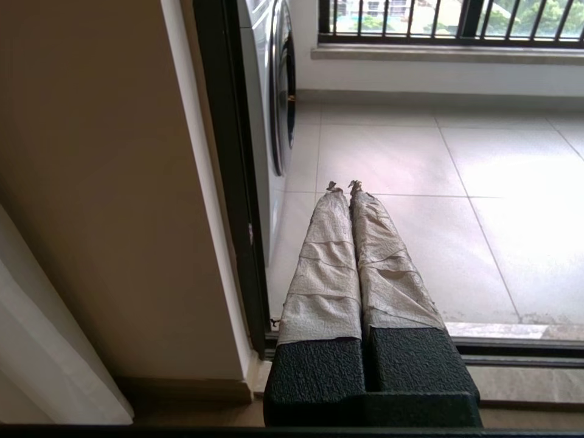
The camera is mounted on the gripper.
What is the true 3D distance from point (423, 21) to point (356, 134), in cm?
about 79 cm
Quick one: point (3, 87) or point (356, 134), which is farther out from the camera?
point (356, 134)
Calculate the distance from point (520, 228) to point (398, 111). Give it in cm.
about 89 cm
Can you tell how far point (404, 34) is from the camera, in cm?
about 210 cm
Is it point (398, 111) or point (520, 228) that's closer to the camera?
point (520, 228)
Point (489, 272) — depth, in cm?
about 123 cm
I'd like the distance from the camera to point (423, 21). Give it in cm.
about 206 cm
